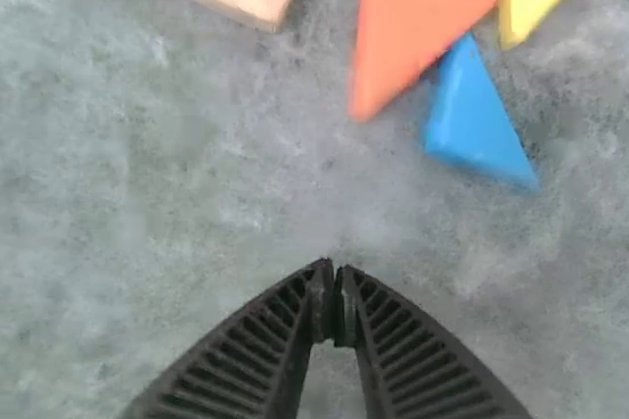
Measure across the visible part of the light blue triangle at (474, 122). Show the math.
Real span ≈ 2.4 cm
Opposite edges: (424, 146), (505, 109)
Span in the image = √((505 − 424)² + (146 − 109)²) = 89 px
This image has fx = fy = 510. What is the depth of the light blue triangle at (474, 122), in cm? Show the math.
Depth = focal length × real span ÷ span in the image = 510 × 2.4 ÷ 89 = 13.8 cm
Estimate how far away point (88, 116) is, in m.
0.117
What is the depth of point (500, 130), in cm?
13.4
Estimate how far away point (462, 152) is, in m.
0.130
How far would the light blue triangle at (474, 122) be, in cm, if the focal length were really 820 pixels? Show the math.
Depth = focal length × real span ÷ span in the image = 820 × 2.4 ÷ 89 = 22.1 cm
